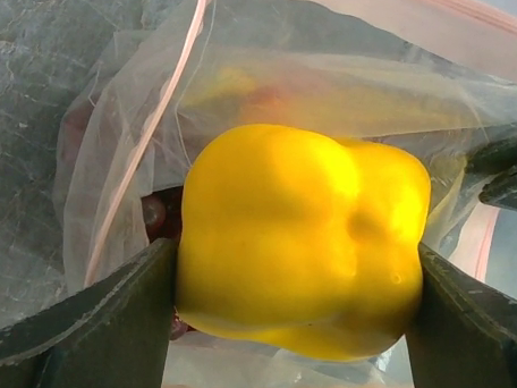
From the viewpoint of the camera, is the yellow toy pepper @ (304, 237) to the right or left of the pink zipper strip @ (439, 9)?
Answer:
left
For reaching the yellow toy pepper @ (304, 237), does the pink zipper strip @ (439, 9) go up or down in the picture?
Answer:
down
